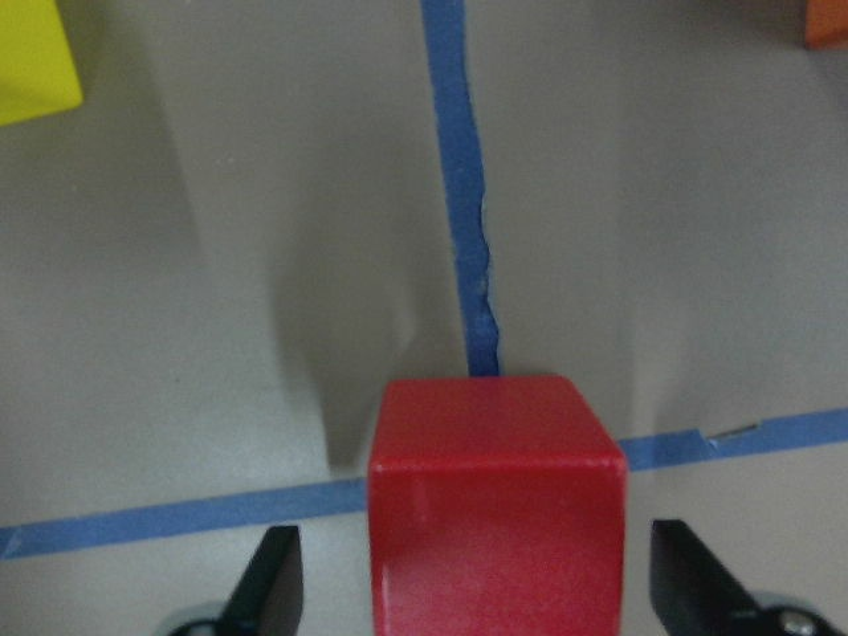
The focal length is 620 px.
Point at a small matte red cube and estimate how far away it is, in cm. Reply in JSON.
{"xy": [493, 492], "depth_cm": 11.5}
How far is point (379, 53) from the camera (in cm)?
14.2
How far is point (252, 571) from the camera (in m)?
0.12
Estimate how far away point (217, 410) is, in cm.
16.2
